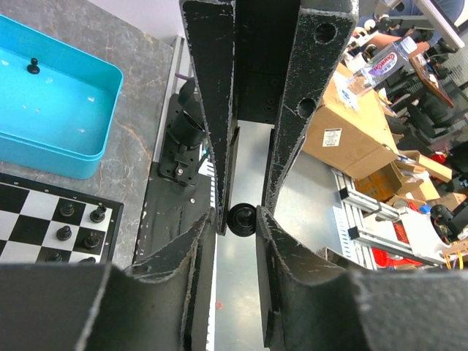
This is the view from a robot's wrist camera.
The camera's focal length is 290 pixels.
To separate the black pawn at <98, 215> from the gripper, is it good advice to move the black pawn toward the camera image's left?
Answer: Yes.
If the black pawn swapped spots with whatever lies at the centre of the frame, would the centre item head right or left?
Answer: Left.
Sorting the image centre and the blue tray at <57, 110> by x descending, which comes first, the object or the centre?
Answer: The centre.
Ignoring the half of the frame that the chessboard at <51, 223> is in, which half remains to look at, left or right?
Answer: Right.
